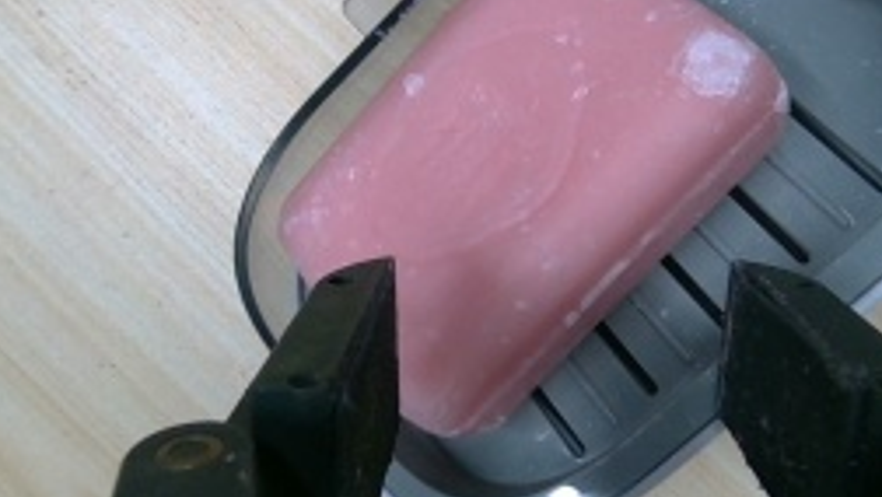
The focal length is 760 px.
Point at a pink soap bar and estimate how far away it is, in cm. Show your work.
Position in the image: (554, 138)
Edge pixels: (402, 66), (636, 282)
Size in the image = √((636 - 402)² + (282 - 66)²) = 318 px
True size ≈ 6.1 cm
Distance from the camera = focal length · true size / size in the image = 760 · 6.1 / 318 = 14.6 cm
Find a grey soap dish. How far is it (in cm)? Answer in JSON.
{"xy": [561, 456], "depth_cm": 15.0}
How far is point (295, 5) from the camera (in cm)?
17.3
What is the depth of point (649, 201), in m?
0.135
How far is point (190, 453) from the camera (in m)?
0.067
